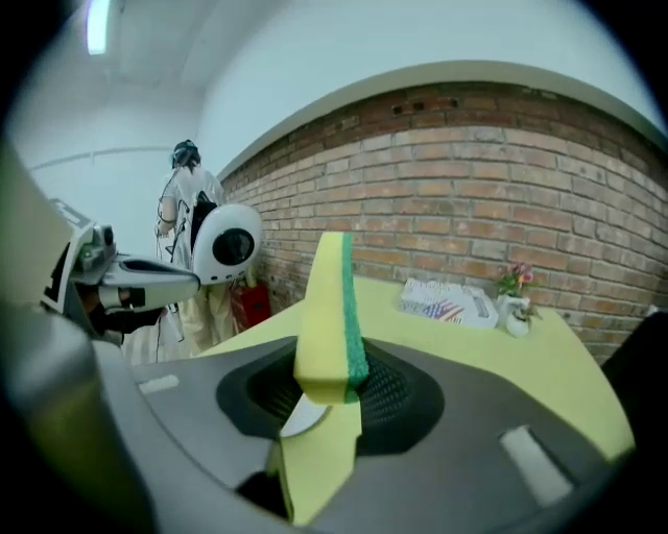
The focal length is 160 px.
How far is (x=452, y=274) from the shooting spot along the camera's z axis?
0.436 meters

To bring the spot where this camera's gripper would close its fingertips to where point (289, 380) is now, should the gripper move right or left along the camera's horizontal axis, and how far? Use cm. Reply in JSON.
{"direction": "left", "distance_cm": 1.8}

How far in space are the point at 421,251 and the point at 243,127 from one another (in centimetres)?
115.3

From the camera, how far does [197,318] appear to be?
83.4cm

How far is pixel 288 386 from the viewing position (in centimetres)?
7.4

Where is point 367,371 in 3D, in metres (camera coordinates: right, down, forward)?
(0.018, 0.060, 0.074)

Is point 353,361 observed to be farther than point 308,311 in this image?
No

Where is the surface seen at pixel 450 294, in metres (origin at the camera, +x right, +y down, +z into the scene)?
(0.322, 0.092, 0.376)

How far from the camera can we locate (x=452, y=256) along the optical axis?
1.401ft

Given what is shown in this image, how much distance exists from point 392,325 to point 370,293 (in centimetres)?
16.8

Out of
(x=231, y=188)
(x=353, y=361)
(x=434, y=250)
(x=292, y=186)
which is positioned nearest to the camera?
(x=353, y=361)

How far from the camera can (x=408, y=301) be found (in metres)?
0.375

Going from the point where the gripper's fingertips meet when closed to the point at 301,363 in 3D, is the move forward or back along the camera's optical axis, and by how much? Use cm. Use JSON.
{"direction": "back", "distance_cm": 3.1}

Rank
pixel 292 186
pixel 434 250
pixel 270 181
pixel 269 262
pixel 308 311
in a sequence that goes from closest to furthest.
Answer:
1. pixel 308 311
2. pixel 434 250
3. pixel 292 186
4. pixel 270 181
5. pixel 269 262

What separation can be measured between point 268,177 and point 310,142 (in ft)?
1.199

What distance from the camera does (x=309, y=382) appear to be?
0.234 ft

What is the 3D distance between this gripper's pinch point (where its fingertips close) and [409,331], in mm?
287

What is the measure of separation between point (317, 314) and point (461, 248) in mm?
510

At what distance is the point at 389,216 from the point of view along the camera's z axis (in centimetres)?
52.0

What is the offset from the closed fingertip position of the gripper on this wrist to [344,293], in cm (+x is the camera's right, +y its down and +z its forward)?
(1.5, -3.0, 0.5)

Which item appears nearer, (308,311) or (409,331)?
(308,311)

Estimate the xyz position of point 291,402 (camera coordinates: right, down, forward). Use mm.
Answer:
(-26, 85, 75)

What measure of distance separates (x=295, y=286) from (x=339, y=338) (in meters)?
0.852

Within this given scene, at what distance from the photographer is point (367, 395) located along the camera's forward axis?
0.076m

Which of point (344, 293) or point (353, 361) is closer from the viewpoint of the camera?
point (353, 361)

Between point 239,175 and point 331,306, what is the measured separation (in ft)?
4.674

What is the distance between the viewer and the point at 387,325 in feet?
1.106
